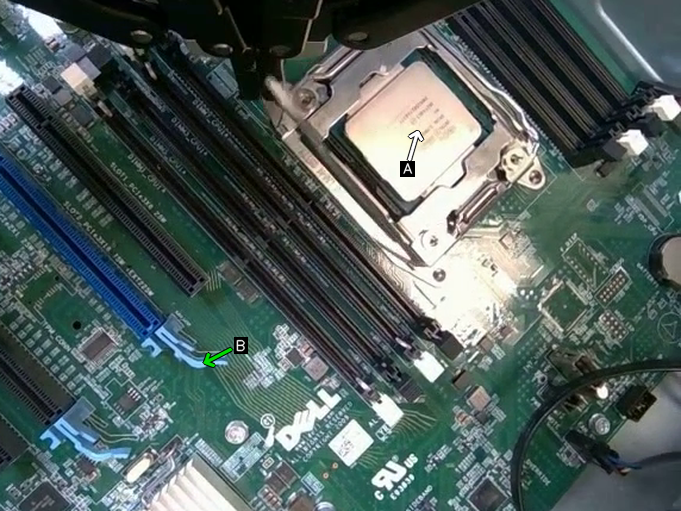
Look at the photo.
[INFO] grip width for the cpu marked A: 4 cm.
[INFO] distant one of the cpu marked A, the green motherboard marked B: The cpu.
